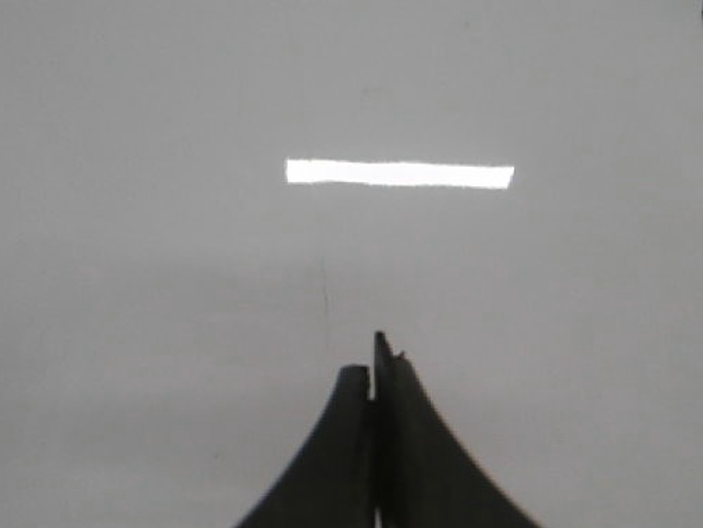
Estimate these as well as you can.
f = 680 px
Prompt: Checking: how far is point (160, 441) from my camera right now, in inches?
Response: Around 12.8 in

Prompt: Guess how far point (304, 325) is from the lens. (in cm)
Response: Around 31.9 cm

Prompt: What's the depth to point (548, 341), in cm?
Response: Around 32.0 cm

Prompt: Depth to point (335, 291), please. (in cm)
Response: Around 31.8 cm

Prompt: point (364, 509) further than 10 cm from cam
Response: No

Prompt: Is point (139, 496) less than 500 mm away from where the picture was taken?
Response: Yes

